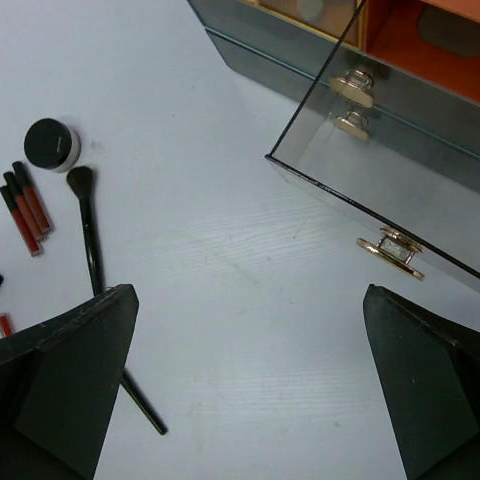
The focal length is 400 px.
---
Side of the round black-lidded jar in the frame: left.
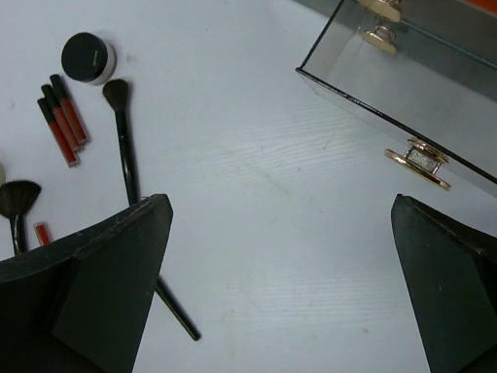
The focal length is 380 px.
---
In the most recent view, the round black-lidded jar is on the left.
